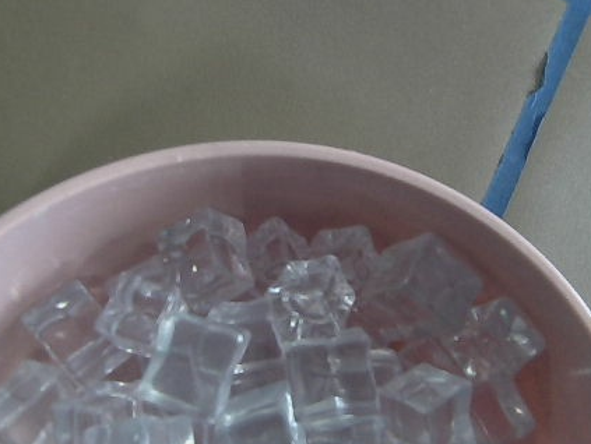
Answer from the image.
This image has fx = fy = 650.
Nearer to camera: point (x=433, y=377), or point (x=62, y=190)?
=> Point (x=62, y=190).
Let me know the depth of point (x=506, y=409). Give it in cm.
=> Approx. 19.9 centimetres.
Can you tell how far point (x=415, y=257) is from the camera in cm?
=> Approx. 18.5 centimetres.
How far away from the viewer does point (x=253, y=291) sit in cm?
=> Approx. 19.9 centimetres.
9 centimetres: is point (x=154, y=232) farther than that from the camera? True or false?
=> True.
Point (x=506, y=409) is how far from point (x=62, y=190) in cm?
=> Approx. 14.4 centimetres.
